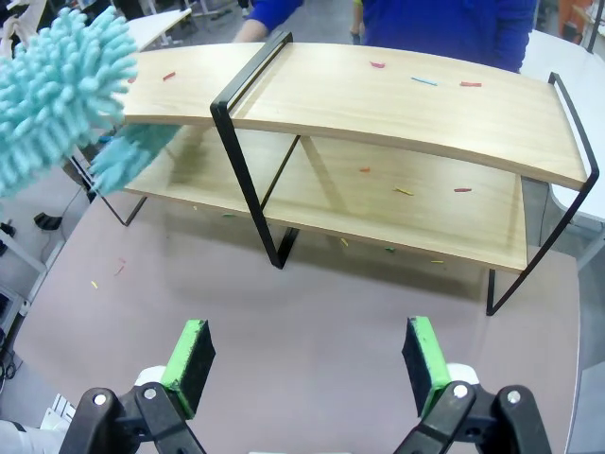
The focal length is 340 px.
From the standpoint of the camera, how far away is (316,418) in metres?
0.483

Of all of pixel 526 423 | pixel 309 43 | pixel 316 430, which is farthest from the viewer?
pixel 316 430

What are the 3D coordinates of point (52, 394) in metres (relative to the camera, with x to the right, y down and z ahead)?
(-1.387, 0.890, 1.371)

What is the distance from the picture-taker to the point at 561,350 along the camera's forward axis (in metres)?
0.462

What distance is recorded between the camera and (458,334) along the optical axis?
1.710 feet

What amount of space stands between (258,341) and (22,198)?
325.6cm

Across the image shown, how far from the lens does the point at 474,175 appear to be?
501mm

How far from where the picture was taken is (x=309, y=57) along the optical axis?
0.417m

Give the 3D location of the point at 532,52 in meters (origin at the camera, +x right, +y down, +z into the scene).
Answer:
(0.931, -0.735, 1.019)

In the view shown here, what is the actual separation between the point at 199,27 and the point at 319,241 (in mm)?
4041

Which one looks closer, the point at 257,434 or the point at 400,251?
the point at 257,434

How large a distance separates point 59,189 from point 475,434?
3.182 meters

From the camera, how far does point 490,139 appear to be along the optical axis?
299mm

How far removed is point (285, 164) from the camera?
566 mm

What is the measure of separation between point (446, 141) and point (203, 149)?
0.463 m

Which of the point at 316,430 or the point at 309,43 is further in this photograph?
the point at 316,430

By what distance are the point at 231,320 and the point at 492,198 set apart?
48.7cm

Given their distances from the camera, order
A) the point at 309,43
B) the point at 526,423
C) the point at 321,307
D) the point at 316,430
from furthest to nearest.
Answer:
1. the point at 321,307
2. the point at 316,430
3. the point at 309,43
4. the point at 526,423

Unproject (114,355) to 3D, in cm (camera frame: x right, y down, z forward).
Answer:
(-37.3, 24.0, 57.7)

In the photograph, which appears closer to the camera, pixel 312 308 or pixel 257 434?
pixel 257 434

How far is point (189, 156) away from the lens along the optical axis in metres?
0.617

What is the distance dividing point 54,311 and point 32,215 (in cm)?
241.5

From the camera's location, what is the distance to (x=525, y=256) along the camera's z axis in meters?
0.409
